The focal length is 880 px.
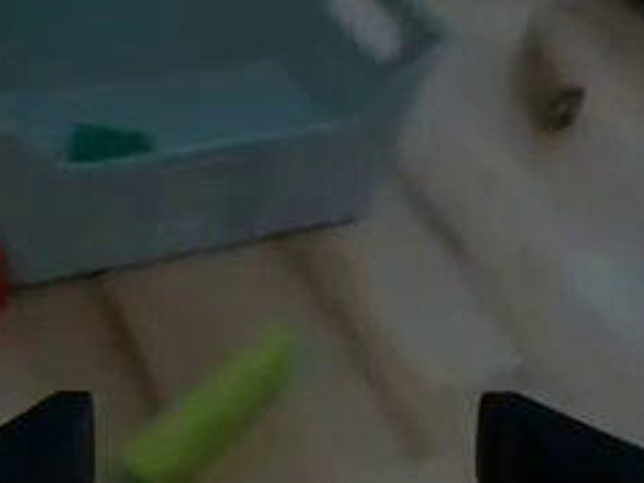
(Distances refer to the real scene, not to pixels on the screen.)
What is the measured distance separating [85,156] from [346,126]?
10.6 centimetres

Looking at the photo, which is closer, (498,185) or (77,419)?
(77,419)

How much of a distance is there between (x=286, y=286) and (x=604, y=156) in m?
0.194

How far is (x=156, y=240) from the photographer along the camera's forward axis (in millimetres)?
325

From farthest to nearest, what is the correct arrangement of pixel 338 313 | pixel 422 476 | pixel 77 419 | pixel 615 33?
pixel 615 33
pixel 338 313
pixel 422 476
pixel 77 419

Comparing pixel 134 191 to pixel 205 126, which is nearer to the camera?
pixel 134 191

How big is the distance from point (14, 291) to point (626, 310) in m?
0.239

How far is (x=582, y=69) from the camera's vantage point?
51.3 centimetres

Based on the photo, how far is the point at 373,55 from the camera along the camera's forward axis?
38.2cm

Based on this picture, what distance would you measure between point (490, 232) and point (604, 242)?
0.050 meters

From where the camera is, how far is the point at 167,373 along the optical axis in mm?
300

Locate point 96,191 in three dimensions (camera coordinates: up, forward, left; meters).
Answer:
(0.017, 0.293, 0.077)

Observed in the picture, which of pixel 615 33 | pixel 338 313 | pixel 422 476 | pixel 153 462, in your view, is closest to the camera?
pixel 153 462

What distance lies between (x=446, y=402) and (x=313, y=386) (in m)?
0.047

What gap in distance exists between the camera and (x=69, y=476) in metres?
0.089

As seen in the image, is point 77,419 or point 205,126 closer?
point 77,419

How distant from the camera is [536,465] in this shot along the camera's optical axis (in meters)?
0.093

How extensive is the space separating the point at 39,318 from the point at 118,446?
62 millimetres

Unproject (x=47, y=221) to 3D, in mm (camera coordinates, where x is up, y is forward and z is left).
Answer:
(7, 293, 94)

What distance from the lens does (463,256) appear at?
0.375 meters

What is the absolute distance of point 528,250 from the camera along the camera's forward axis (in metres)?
0.385

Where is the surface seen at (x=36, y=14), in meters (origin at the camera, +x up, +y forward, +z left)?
(0.100, 0.380, 0.126)

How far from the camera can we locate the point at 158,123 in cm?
40.0
